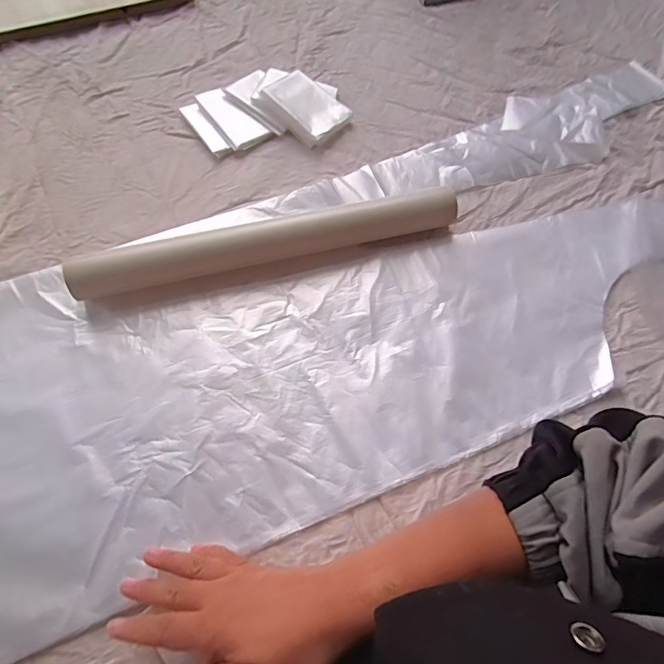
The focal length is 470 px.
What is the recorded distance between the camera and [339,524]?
0.363m

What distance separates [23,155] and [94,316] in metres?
0.218

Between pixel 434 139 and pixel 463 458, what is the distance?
350 mm

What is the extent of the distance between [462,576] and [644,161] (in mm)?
495

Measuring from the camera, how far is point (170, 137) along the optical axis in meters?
0.517

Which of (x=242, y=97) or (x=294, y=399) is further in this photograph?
(x=242, y=97)

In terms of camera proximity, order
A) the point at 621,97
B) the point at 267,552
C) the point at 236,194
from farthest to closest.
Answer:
the point at 621,97
the point at 236,194
the point at 267,552

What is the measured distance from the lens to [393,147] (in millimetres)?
519

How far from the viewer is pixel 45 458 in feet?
1.208

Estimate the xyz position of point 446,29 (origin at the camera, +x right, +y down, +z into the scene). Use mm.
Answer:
(149, -393, 608)

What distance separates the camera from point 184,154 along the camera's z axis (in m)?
0.508

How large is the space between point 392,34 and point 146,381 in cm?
52.6

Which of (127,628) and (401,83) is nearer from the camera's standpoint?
(127,628)

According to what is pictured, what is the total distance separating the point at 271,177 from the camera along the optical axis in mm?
502

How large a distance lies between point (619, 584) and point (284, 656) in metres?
0.189

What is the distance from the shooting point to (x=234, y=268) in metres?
0.451

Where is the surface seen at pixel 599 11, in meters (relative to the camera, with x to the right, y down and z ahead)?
(0.355, -0.426, 0.624)

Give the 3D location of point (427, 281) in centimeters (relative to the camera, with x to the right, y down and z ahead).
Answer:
(9.2, -4.8, 44.8)

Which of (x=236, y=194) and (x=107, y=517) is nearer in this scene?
(x=107, y=517)

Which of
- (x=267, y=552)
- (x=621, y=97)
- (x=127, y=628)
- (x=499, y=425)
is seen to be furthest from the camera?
(x=621, y=97)

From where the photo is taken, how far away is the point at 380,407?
40.2 cm

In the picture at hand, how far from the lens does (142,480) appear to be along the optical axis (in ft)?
1.207

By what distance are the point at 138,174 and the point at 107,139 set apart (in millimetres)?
63
